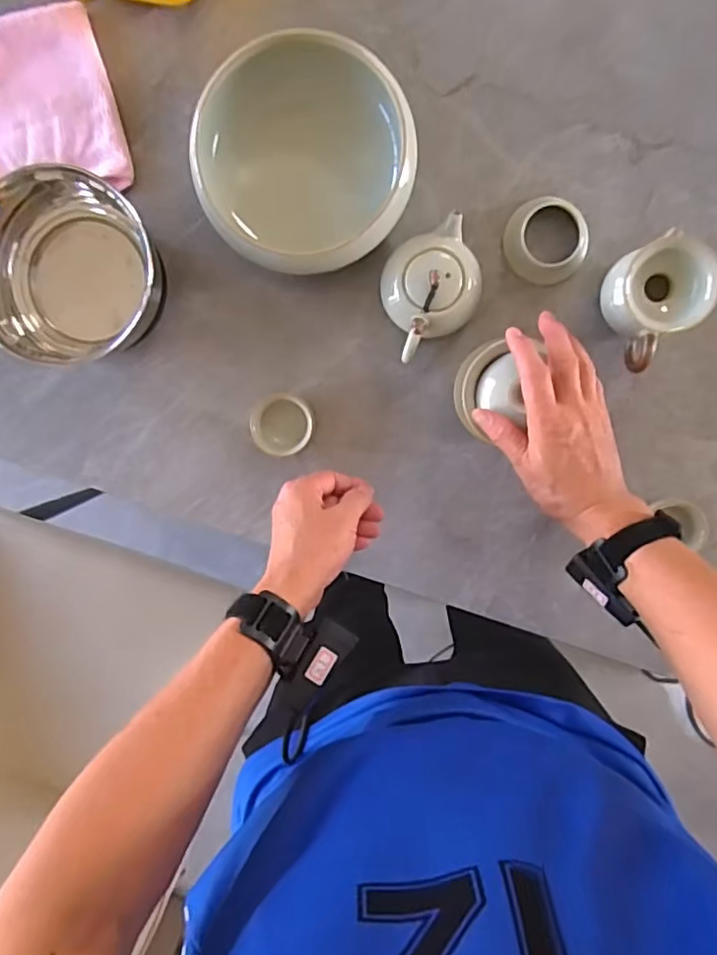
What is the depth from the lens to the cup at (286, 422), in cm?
59.6
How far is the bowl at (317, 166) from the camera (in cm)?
54.2
